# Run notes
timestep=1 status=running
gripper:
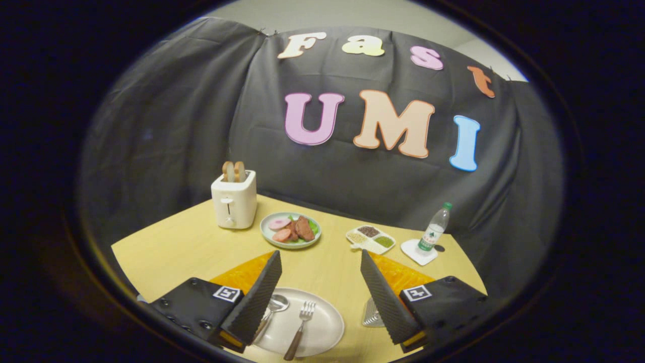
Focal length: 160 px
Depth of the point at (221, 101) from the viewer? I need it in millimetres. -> 687
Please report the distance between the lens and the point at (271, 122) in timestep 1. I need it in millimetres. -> 764
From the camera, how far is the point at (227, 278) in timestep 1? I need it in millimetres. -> 81
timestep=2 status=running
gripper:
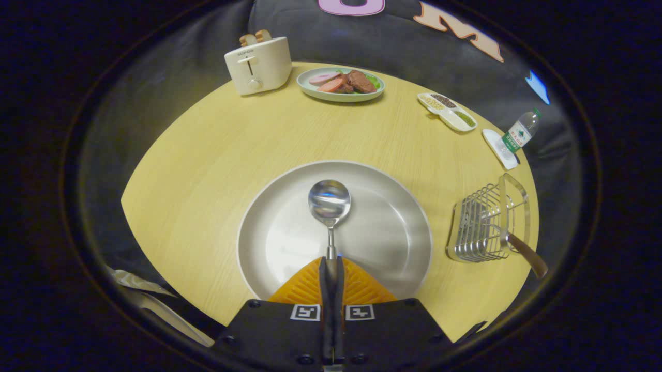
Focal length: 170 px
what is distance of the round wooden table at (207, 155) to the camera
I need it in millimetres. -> 247
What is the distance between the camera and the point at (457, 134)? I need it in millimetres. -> 294
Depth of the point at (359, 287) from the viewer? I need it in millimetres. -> 92
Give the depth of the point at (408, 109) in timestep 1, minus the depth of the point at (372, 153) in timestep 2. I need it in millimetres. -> 336
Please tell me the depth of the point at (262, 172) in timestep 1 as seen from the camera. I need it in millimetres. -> 857
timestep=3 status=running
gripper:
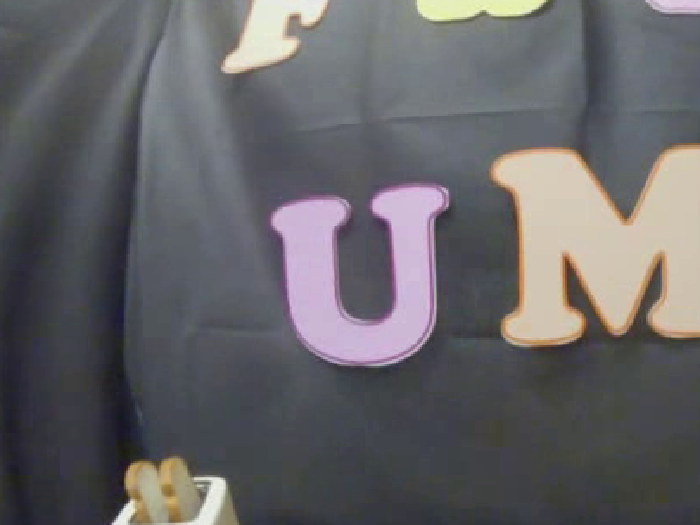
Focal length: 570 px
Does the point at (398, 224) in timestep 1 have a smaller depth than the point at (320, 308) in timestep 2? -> No.
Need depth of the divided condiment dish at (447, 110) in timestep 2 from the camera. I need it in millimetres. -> 315
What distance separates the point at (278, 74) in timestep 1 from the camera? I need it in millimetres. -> 681
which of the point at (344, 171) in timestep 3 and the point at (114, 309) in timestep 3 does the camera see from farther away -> point at (114, 309) in timestep 3
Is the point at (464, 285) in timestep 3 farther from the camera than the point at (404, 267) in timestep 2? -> Yes.
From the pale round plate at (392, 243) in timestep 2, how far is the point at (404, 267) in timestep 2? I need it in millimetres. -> 39
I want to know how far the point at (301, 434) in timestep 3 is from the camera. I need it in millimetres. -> 894
